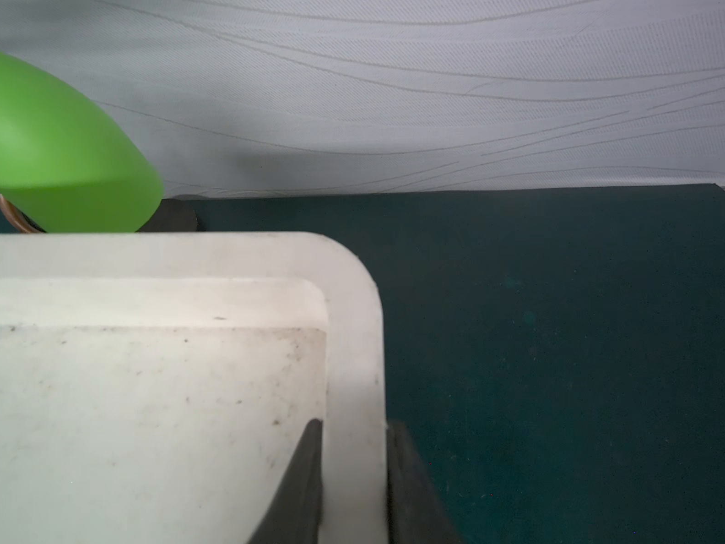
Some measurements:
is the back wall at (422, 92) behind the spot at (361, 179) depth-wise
no
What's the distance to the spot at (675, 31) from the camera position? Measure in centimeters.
Roughly 29.3 cm from the viewpoint.
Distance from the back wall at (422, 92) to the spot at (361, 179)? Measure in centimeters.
Approximately 14.1 cm.
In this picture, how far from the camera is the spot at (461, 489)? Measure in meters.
0.298 m, roughly.
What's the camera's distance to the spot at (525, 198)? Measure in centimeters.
45.2 cm or so.
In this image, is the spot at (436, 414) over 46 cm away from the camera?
no
